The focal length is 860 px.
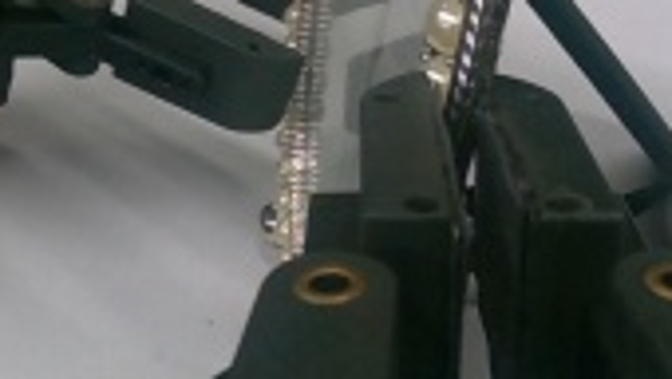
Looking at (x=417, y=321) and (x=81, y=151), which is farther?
(x=81, y=151)

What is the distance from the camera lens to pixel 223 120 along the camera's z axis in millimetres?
199

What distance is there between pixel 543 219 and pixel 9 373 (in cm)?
18.5

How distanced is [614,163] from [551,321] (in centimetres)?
17.1

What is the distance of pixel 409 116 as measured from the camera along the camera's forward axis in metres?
0.09

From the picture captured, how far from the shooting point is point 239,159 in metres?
0.27

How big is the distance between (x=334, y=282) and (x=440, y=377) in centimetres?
1.5

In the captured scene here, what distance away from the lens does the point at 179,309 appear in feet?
0.76

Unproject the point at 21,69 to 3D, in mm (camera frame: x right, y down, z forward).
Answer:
(-115, -45, 319)

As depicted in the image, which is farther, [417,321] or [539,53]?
[539,53]

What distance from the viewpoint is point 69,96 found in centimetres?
30.3

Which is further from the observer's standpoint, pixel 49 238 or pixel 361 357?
pixel 49 238

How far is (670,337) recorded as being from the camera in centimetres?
6.4

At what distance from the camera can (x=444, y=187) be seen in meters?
0.08

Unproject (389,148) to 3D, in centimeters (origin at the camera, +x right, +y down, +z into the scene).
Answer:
(0.6, -0.4, 8.8)

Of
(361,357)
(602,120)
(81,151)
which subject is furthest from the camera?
(81,151)

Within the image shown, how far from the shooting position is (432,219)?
0.08 meters

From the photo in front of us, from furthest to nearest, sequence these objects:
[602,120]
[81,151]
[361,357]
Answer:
[81,151] > [602,120] > [361,357]

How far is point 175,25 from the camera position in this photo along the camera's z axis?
18.6cm

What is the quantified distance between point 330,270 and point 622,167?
18.3 centimetres

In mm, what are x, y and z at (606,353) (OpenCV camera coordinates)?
(23, 14, 74)

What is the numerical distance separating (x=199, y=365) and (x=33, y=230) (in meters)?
0.08
